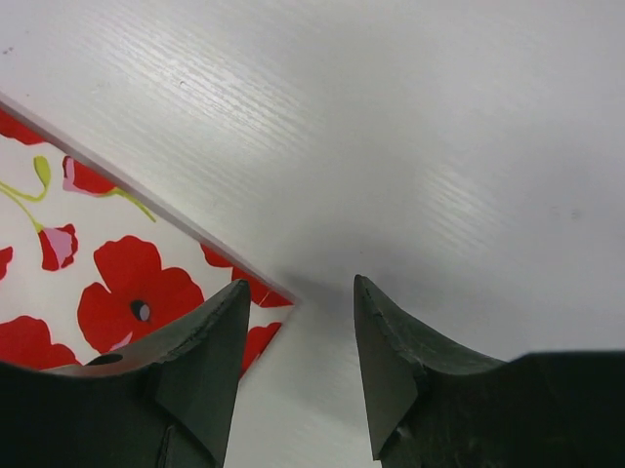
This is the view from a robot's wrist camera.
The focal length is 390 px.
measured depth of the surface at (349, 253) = 16.5cm.
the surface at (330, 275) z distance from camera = 16.8cm.
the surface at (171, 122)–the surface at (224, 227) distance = 5.0cm.
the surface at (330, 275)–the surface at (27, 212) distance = 14.5cm.
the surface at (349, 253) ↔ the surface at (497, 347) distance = 7.6cm.
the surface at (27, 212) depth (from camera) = 17.9cm.
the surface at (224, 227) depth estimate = 17.0cm.
